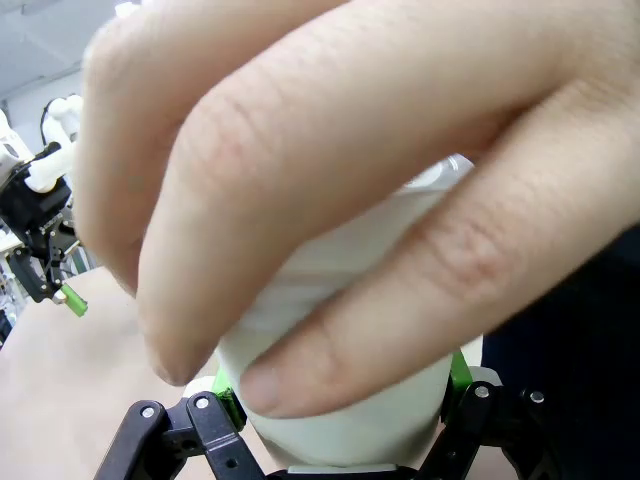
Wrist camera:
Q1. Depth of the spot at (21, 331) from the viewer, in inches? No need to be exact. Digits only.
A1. 20

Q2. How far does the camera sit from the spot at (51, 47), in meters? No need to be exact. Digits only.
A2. 3.13

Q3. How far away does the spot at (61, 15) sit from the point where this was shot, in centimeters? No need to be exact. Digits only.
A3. 238

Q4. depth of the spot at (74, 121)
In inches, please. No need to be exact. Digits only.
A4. 63

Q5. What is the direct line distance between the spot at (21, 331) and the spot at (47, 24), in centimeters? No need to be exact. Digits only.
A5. 380

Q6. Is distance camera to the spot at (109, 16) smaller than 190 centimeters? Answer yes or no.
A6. no

